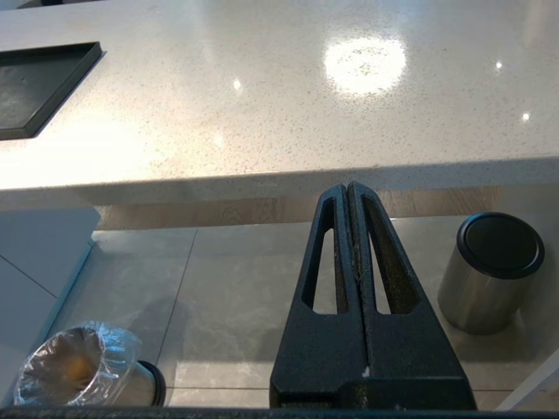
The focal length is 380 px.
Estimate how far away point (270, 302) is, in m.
1.193
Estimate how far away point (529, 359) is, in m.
1.006
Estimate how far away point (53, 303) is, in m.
1.157
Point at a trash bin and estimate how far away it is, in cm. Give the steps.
Pixel: (84, 370)
Edge pixels: (24, 363), (150, 363)
Apparent span = 150 − 24 = 126 px
Actual span ≈ 31.1 cm
Distance = focal length × actual span ÷ apparent span = 380 × 31.1 ÷ 126 = 93.8 cm
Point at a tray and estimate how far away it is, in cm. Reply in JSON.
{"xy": [9, 87], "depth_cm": 59.1}
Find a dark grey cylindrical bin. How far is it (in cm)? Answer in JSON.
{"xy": [498, 252], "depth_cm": 89.5}
